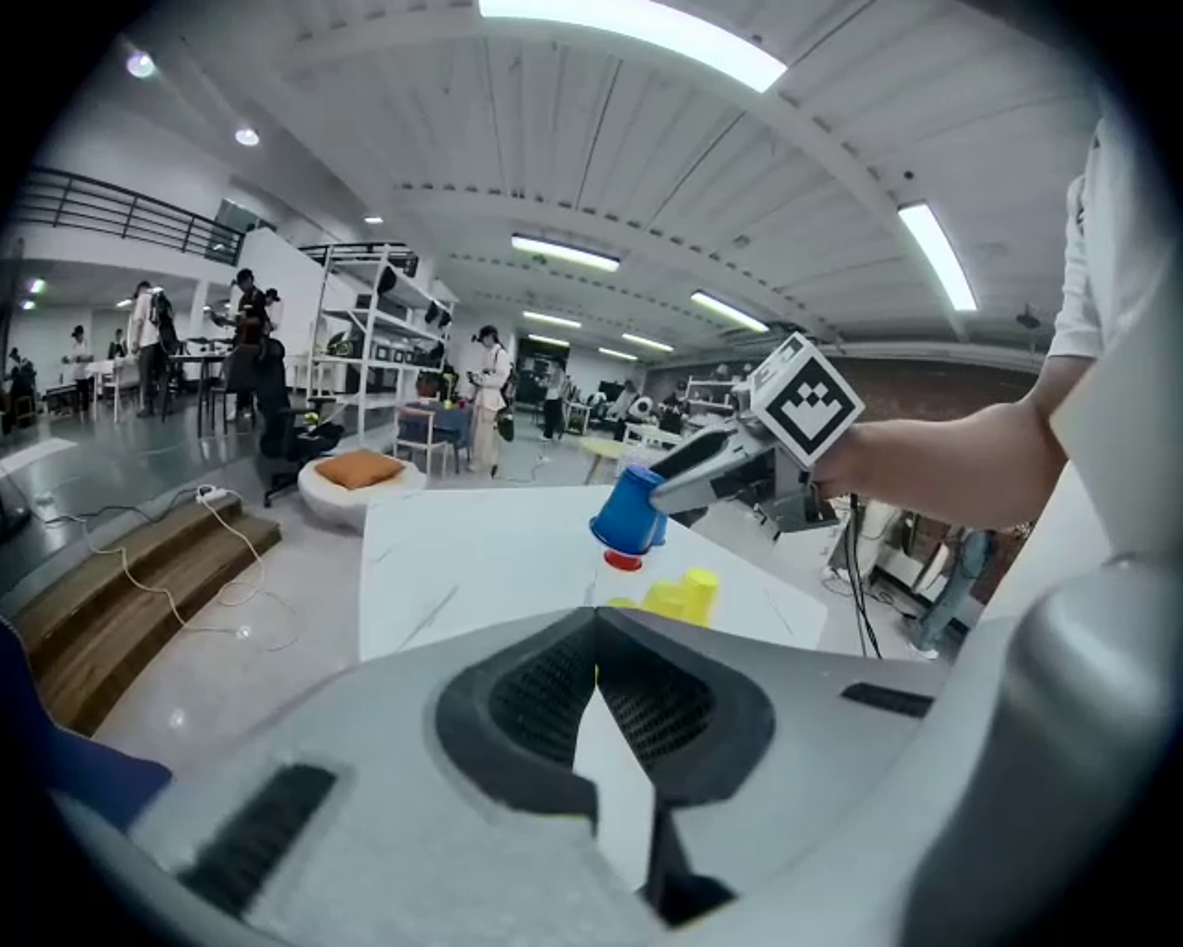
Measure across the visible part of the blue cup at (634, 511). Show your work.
Physical size ~ 6.3 cm
Edges: (610, 496), (662, 529)
Size in pixels = sqrt((662 - 610)**2 + (529 - 496)**2) = 62 px
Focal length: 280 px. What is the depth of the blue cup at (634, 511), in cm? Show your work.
Depth = focal length * physical size / size in pixels = 280 * 6.3 / 62 = 28.5 cm
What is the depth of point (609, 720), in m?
0.214
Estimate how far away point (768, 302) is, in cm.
285.9
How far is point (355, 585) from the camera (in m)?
1.085
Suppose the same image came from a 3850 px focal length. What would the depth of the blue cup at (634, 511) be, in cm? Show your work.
Depth = focal length * physical size / size in pixels = 3850 * 6.3 / 62 = 391.2 cm
